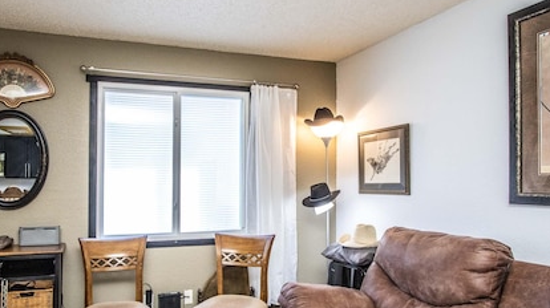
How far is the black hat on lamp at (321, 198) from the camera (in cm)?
384.6
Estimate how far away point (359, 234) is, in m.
3.381
